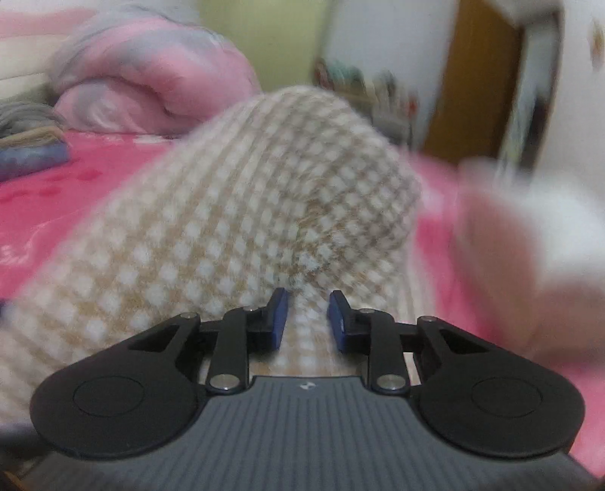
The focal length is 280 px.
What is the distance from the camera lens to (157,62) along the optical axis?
22.71 inches

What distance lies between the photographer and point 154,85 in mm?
600

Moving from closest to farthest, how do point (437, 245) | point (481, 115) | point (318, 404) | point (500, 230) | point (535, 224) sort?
point (318, 404)
point (535, 224)
point (500, 230)
point (437, 245)
point (481, 115)

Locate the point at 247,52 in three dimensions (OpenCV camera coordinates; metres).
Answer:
(-0.468, -1.402, 1.825)

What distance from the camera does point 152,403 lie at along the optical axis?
45 millimetres

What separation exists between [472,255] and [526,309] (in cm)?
16.8

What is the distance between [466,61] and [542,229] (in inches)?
85.63

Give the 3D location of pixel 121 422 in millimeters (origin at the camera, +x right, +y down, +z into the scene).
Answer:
(-37, 38, 38)

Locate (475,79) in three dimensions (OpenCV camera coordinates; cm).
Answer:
(131.6, -121.8, 169.8)

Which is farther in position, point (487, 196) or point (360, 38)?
point (360, 38)

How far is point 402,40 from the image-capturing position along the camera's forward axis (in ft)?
6.153

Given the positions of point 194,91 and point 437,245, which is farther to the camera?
point 194,91

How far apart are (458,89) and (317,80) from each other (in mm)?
1096

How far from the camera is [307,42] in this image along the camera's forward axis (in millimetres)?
1755

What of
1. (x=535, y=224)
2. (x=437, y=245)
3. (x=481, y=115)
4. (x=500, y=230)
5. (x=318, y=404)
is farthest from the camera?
(x=481, y=115)

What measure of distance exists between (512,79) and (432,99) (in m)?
0.885

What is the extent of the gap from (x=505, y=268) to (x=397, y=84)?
7.378 ft

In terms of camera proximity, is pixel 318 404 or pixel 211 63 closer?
pixel 318 404

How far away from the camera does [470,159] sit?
6.741 ft

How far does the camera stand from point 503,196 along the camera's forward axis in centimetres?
25.4

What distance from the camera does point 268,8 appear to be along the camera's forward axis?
5.349 feet

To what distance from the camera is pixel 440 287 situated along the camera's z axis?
319mm

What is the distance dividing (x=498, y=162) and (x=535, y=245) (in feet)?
8.518
